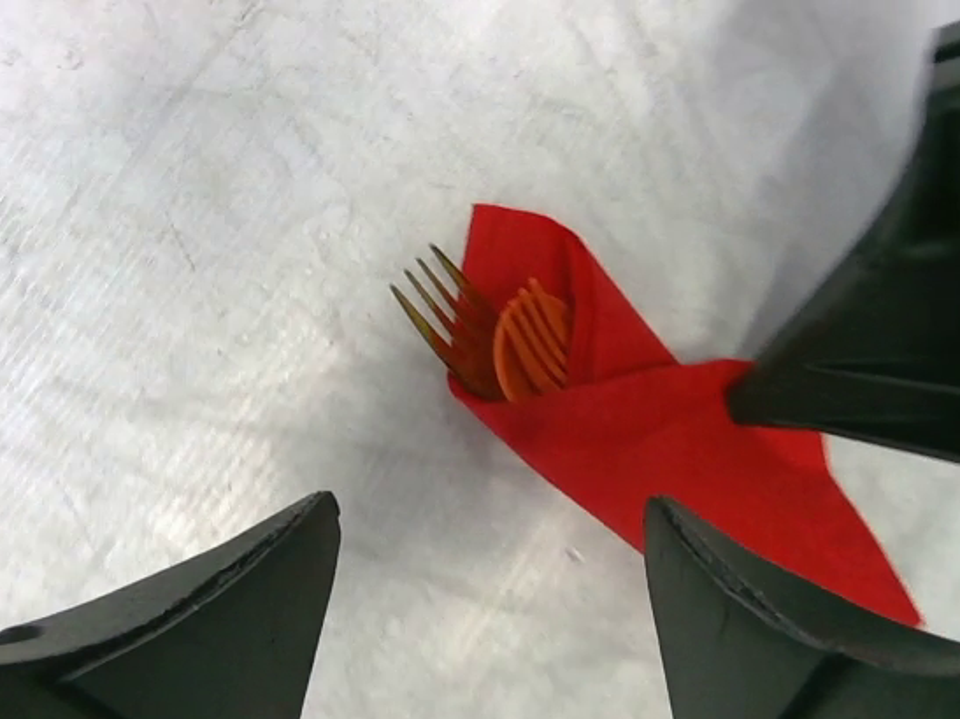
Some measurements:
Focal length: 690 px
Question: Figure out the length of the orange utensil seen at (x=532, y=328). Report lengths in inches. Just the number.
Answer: 1.5

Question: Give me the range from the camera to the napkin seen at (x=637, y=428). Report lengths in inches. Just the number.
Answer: 8.7

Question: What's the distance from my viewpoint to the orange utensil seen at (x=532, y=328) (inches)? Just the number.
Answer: 8.6

